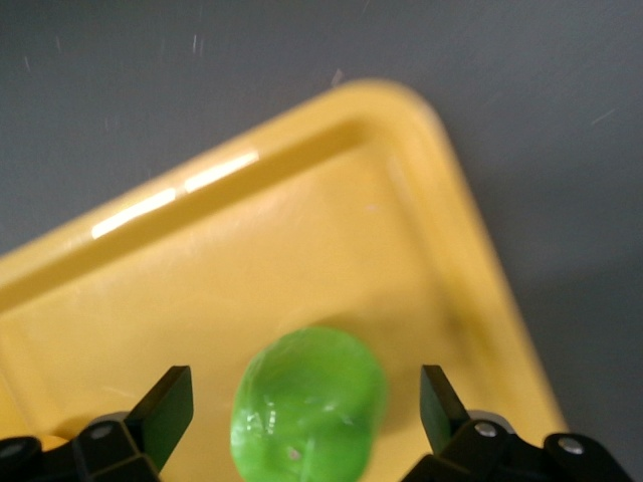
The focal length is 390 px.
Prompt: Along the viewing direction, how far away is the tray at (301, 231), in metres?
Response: 0.213 m

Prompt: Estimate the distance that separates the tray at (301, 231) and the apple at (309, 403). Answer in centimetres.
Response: 9.0 cm

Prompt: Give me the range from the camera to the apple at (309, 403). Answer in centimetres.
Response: 16.0 cm

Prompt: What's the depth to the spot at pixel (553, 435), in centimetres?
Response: 10.0 cm

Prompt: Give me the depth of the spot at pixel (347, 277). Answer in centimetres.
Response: 21.3 cm

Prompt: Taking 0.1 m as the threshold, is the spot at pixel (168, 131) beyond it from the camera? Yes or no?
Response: yes

